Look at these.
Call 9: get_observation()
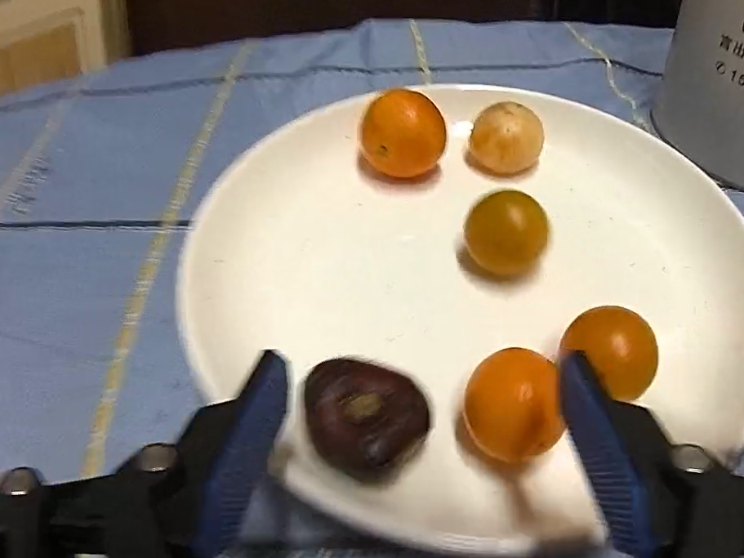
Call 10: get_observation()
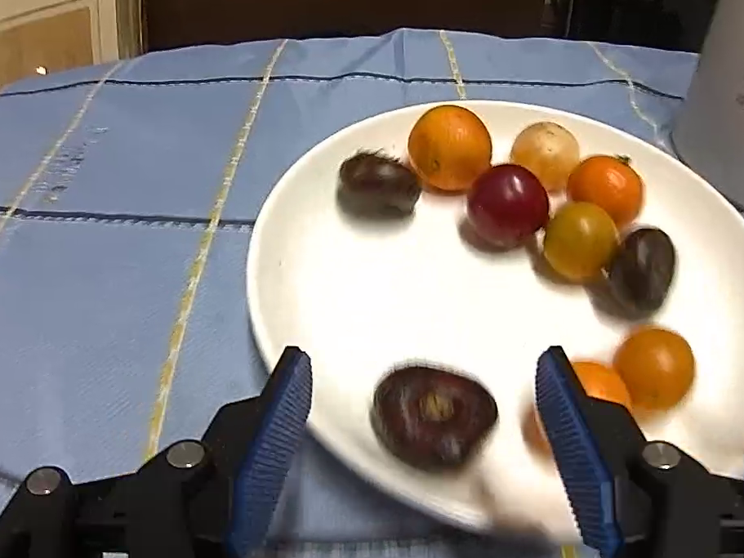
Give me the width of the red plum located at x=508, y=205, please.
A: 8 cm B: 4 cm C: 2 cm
B

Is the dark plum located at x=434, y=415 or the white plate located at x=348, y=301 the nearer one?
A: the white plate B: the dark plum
B

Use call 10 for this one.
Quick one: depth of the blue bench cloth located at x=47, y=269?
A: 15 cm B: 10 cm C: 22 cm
C

